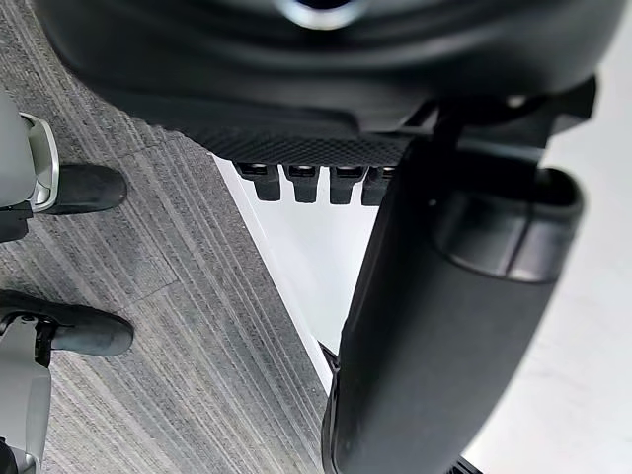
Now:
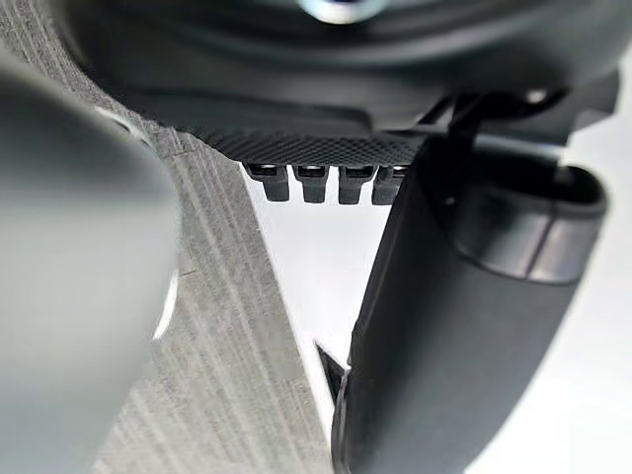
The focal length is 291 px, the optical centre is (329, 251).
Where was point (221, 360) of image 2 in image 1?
[221, 374]
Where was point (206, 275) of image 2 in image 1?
[191, 283]
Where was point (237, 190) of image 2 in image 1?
[214, 186]
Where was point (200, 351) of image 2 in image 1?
[196, 366]
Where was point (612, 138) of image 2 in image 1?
out of view
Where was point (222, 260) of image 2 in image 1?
[207, 265]
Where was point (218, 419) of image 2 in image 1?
[226, 436]
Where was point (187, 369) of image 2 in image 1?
[184, 388]
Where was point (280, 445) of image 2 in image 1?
[298, 454]
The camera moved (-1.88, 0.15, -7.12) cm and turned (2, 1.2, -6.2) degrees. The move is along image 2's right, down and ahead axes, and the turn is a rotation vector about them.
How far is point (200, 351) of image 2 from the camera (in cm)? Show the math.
In image 1: (196, 366)
Lens distortion: small
Without the rotation = (196, 366) rotated by (-2, -1.2, 6.2) degrees = (174, 363)
Parallax in x = 174 - 200 = -26 px
Pixels from centre = 174 - 329 = -155 px
Depth = (focal length · move right - pixels from centre · move ahead) / parallax = (291 · (-1.88) - (-155) · (-7.12)) / (-26) = (-547.08 - 1103.6) / (-26) = -1650.68 / (-26) = 63.5 cm
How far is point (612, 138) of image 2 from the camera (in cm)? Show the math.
In image 1: out of view, so can't triangulate
Depth ≈ 12.1 cm
